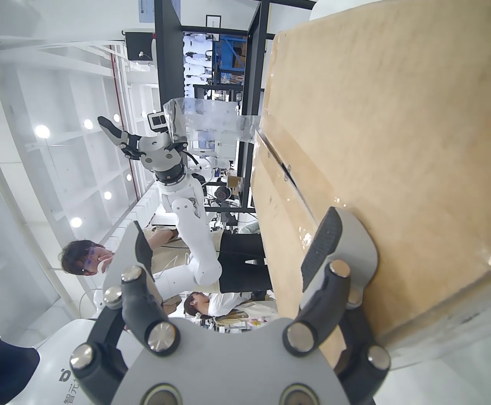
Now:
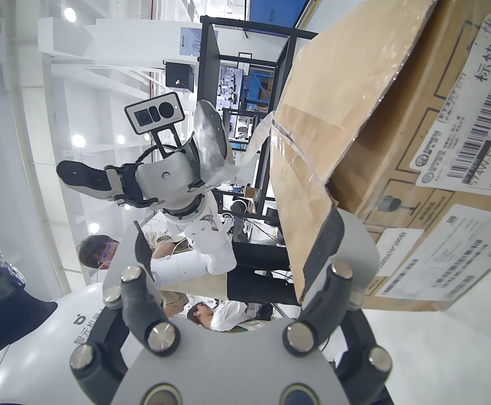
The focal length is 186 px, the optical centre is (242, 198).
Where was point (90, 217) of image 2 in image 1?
[70, 212]
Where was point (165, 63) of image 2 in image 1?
[125, 34]
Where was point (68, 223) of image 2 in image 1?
[48, 222]
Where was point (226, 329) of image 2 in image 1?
[224, 314]
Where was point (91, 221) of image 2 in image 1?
[72, 215]
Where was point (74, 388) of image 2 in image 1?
out of view
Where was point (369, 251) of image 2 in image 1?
moved
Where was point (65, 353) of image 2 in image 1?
out of view
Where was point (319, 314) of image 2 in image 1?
on the gripper
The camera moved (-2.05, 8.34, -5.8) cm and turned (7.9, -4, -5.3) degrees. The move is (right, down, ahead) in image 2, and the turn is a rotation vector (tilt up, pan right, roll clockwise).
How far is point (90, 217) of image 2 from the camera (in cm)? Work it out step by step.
Same point in image 1: (70, 212)
Lens distortion: too large to triangulate
Depth ≈ 393.9 cm
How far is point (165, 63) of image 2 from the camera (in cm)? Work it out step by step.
Same point in image 1: (125, 34)
Lens distortion: too large to triangulate
Depth ≈ 313.4 cm
